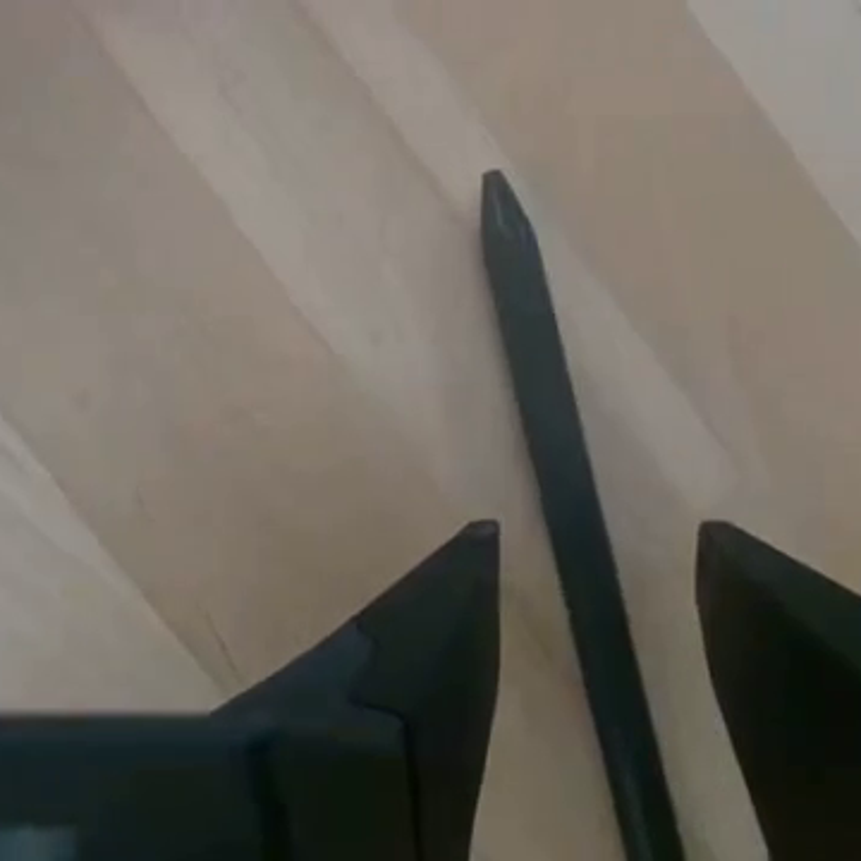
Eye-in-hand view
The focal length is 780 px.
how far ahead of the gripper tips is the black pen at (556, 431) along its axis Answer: Around 0.027 m
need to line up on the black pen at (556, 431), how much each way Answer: 0.004 m to the left, 0.008 m up
